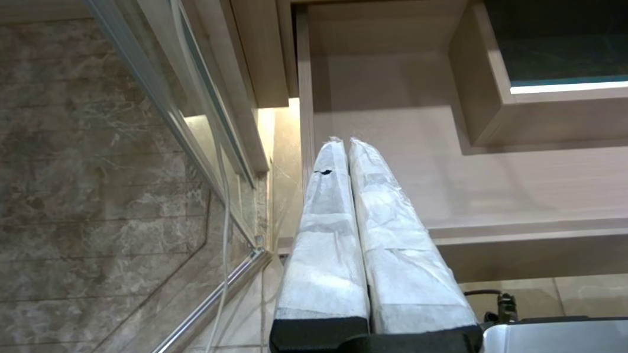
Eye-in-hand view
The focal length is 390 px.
Guess how far the surface at (447, 7) is from the lens. (Unit: inches) No need to be exact. 22
which one closer to camera, the surface at (213, 233) or the surface at (512, 174)? surface at (512, 174)
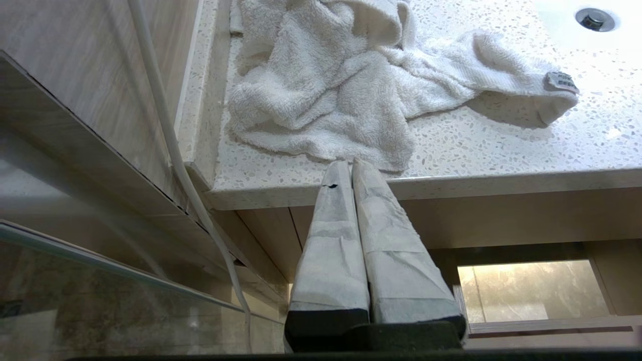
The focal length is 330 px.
Guess how far the surface at (216, 207) is from the lens. (Unit: inches) No need to be exact. 11
which one closer to camera, the surface at (30, 131) or the surface at (513, 77)? surface at (30, 131)
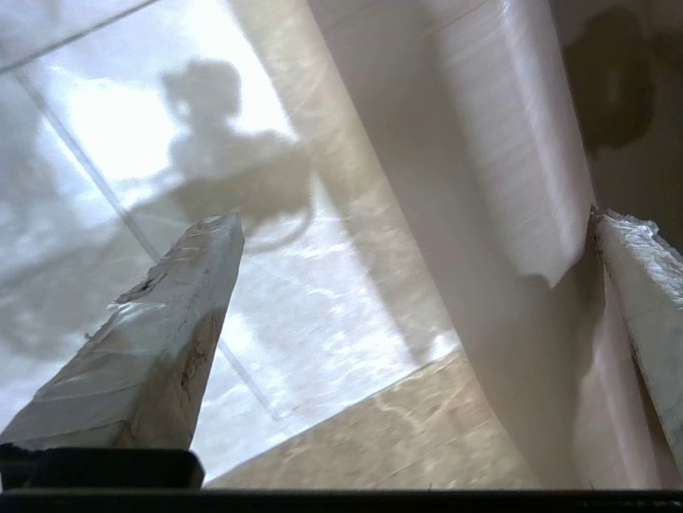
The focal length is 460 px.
Guess how far the surface at (253, 392) is from the lens. (Unit: inches) No need to be exact. 26
